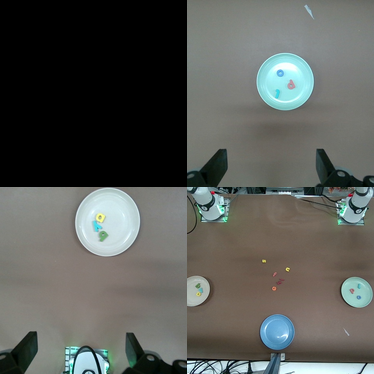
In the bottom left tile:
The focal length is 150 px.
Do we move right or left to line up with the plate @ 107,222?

right

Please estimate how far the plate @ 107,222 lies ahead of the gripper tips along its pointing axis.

34.1 centimeters

